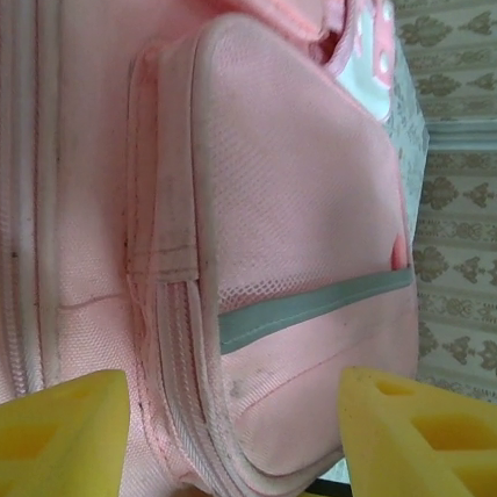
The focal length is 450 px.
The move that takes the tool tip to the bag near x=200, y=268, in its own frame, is 8 mm left, 13 mm up and 26 mm forward.
